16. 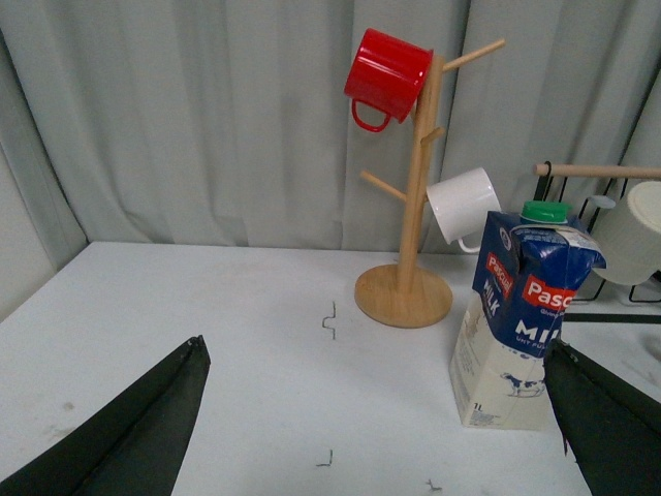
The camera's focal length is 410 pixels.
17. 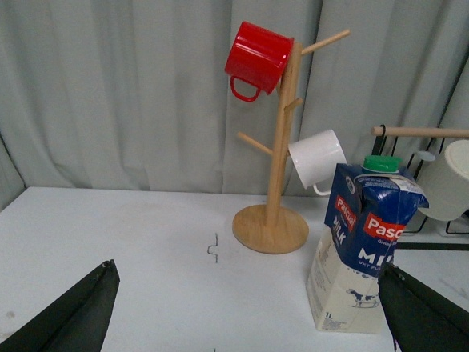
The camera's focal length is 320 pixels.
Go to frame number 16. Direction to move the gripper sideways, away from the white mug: left.
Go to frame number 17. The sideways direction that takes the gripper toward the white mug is right.
